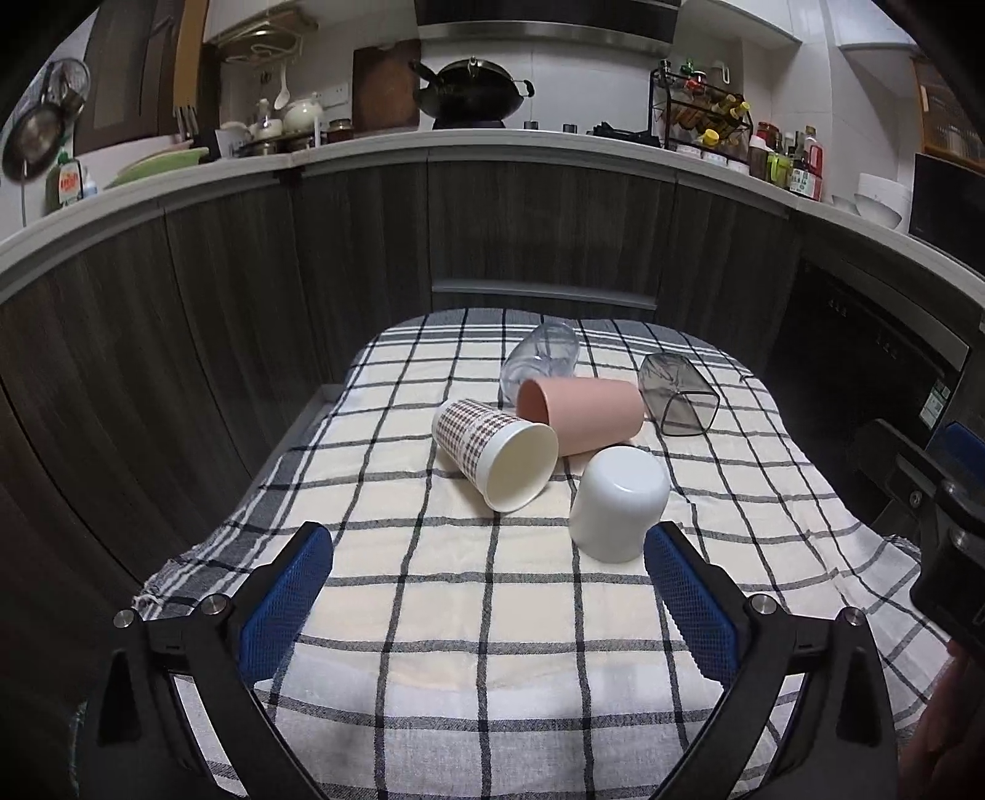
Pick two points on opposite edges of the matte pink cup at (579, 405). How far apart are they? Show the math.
Physical span ≈ 6.6 cm
Edges: (579, 377), (581, 453)
Span in the image = √((581 − 579)² + (453 − 377)²) = 76 px
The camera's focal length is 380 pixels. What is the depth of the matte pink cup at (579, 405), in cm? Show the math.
Depth = focal length × physical span ÷ span in the image = 380 × 6.6 ÷ 76 = 33.0 cm
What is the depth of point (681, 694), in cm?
16.3
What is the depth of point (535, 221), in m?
0.800
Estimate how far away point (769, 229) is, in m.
0.692
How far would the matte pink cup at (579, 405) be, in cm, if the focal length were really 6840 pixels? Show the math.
Depth = focal length × physical span ÷ span in the image = 6840 × 6.6 ÷ 76 = 594.0 cm
